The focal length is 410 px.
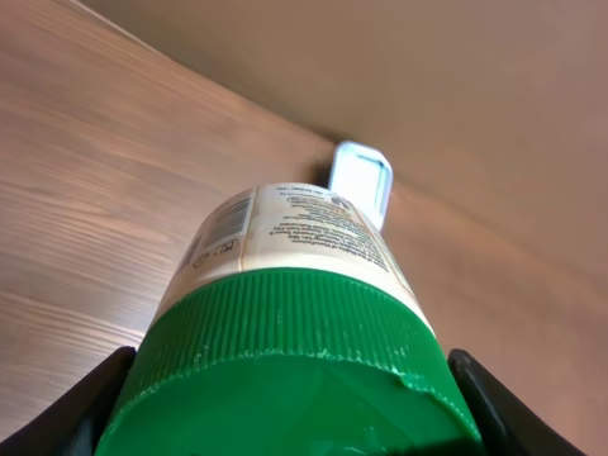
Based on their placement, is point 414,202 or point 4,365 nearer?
point 4,365

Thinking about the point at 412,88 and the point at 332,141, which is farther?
the point at 332,141

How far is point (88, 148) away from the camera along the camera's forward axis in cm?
50.1

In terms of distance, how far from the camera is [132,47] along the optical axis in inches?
22.37

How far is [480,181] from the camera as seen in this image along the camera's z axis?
72.0 cm

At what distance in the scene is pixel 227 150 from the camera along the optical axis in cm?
59.7

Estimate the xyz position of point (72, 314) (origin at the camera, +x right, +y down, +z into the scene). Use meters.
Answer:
(-0.260, 0.098, 0.443)

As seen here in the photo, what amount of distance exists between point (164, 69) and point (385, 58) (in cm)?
31.1

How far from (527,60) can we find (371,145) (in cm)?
25.2

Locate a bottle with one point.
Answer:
(291, 260)

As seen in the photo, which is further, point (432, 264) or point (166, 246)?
point (432, 264)

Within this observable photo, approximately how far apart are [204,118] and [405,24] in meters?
0.295

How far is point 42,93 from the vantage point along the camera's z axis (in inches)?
19.33

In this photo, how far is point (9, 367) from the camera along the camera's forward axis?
40.2 cm

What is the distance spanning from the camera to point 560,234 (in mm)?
815

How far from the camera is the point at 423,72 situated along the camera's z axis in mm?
539

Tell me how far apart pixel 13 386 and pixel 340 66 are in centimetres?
53.9

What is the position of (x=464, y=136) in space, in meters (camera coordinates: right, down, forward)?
(0.237, -0.136, 0.629)
